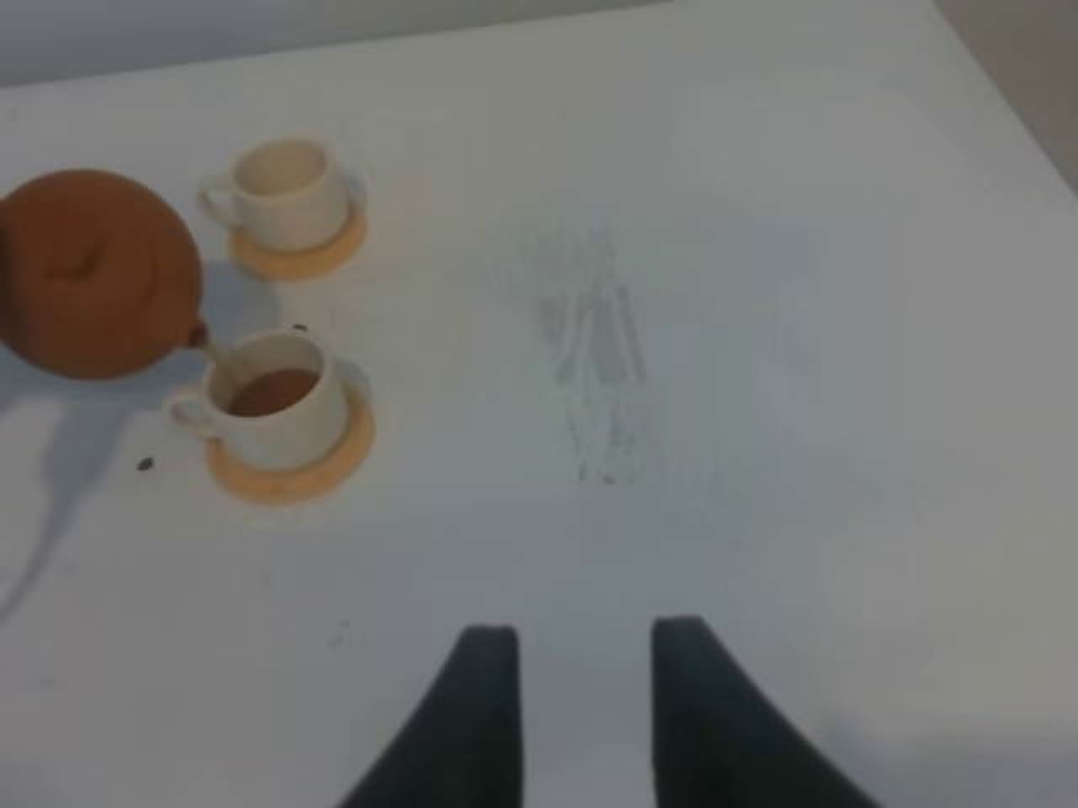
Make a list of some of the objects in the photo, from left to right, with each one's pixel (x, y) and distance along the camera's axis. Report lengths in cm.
round wooden coaster: [260, 261], 52.1 cm
white cup: [290, 196], 48.9 cm
white cup: [297, 436], 40.6 cm
round wooden coaster: [317, 478], 42.2 cm

